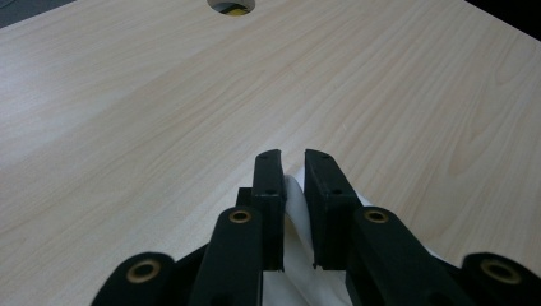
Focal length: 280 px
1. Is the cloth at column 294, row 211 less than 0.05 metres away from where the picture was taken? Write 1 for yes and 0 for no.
0
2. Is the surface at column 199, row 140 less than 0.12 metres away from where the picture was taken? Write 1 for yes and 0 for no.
0
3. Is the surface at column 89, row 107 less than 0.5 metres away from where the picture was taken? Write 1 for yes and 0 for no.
1
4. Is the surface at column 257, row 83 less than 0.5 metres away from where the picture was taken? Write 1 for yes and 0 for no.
1
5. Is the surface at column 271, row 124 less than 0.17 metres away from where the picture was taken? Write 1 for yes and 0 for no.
0
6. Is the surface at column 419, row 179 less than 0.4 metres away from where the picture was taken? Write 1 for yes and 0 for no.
1
